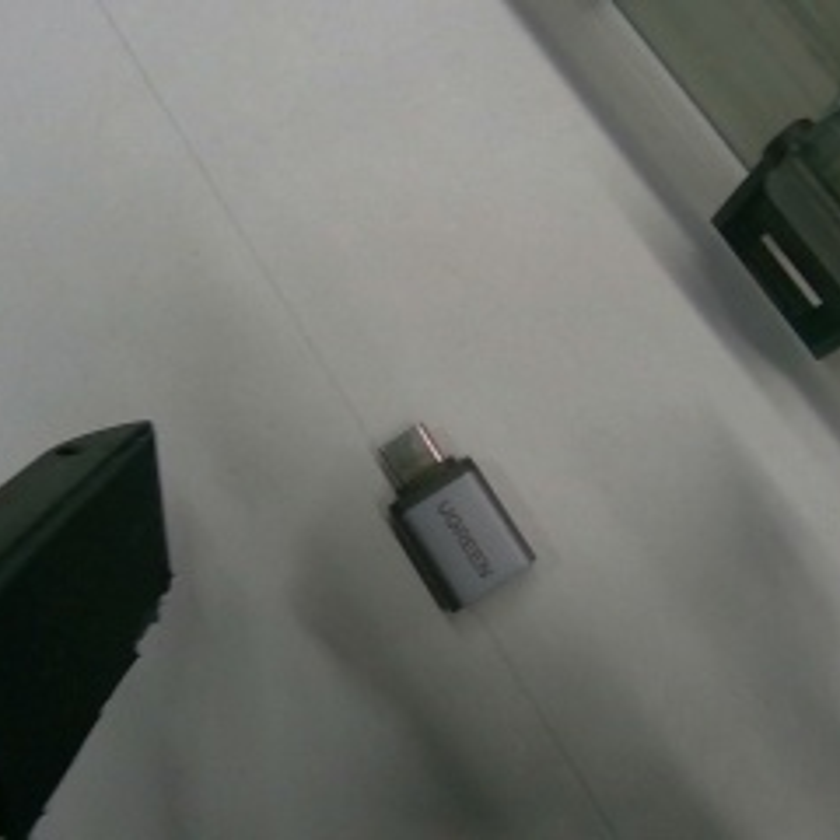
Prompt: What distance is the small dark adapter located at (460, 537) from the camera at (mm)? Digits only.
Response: 110

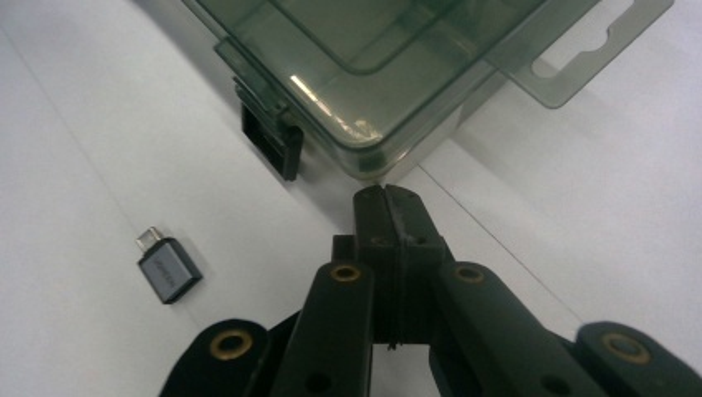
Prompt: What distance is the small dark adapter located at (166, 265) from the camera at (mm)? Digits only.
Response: 122

